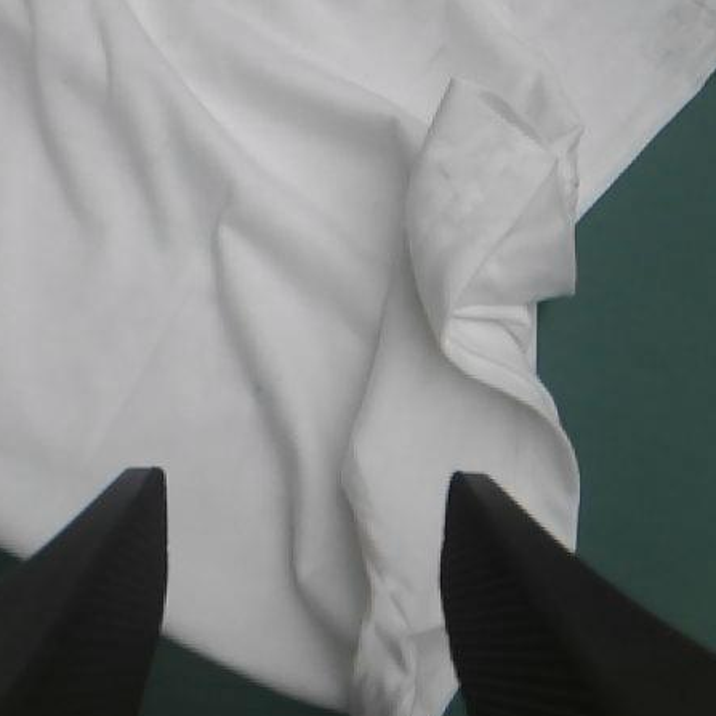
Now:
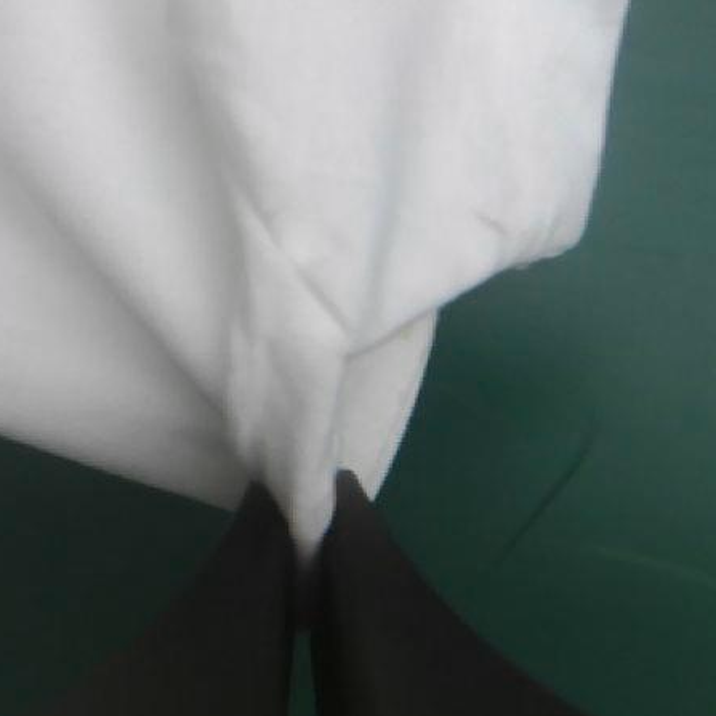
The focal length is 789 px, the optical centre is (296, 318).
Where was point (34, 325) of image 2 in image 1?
out of view
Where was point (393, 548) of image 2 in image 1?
on the gripper
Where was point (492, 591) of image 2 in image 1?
out of view
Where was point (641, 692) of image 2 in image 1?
out of view
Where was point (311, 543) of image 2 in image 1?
on the gripper
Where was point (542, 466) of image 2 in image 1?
out of view
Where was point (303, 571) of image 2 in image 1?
on the gripper
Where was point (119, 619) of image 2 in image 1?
out of view
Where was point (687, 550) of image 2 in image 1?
out of view
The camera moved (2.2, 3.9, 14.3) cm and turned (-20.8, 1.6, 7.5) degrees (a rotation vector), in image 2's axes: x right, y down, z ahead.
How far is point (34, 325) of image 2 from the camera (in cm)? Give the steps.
In image 1: out of view, so can't triangulate
Estimated depth ≈ 13.8 cm
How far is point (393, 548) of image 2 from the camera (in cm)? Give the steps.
In image 1: it moves with the camera, so can't triangulate
Estimated depth ≈ 9.4 cm
